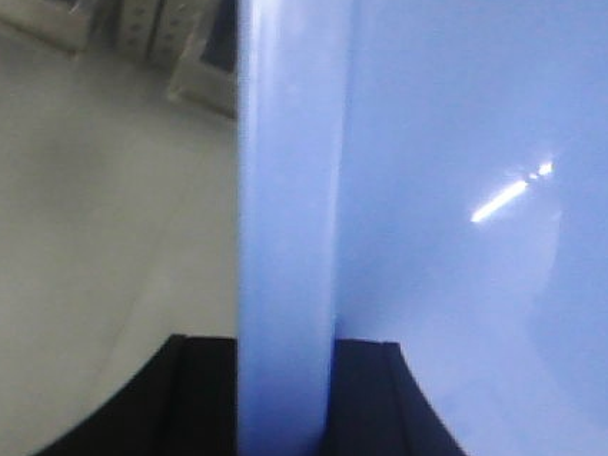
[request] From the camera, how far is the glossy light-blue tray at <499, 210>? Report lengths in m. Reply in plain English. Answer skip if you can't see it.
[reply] 0.176 m.
